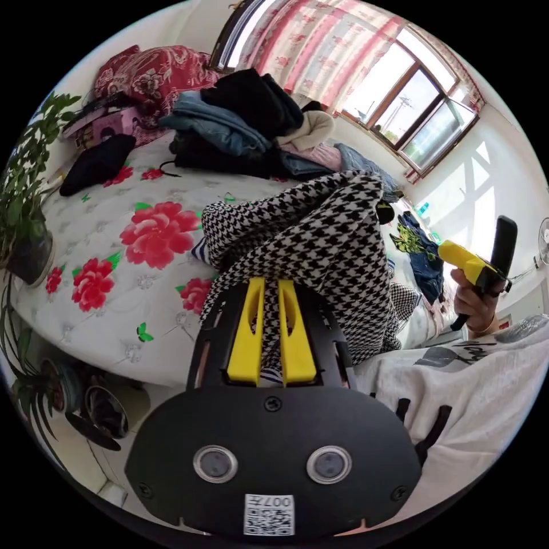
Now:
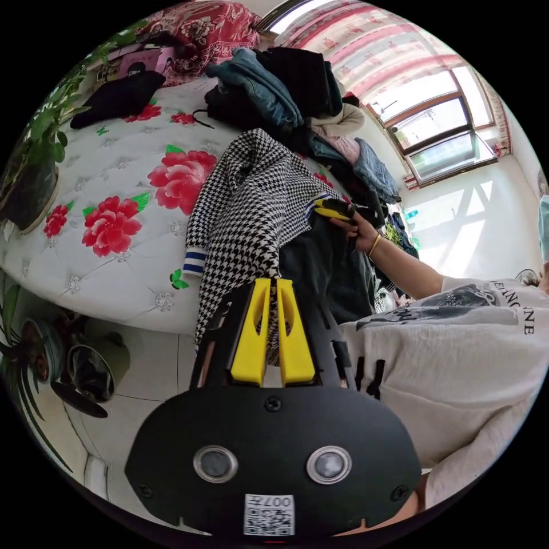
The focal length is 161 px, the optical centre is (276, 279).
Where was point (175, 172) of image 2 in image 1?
[142, 228]
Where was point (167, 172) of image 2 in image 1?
[136, 229]
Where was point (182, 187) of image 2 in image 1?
[148, 241]
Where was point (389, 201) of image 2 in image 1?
[390, 199]
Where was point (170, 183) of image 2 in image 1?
[138, 239]
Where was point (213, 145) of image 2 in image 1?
[179, 193]
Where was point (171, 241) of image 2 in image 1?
[138, 294]
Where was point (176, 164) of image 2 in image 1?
[144, 220]
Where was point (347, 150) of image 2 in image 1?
[327, 158]
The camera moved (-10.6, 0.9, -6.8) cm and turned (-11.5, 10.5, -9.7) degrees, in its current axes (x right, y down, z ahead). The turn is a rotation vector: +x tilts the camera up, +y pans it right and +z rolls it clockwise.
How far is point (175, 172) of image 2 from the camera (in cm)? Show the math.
Same point in image 1: (142, 228)
Lens distortion: too large to triangulate
Depth by eye ≈ 26.1 cm
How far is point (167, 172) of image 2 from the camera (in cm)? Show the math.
Same point in image 1: (136, 229)
Lens distortion: too large to triangulate
Depth by eye ≈ 25.2 cm
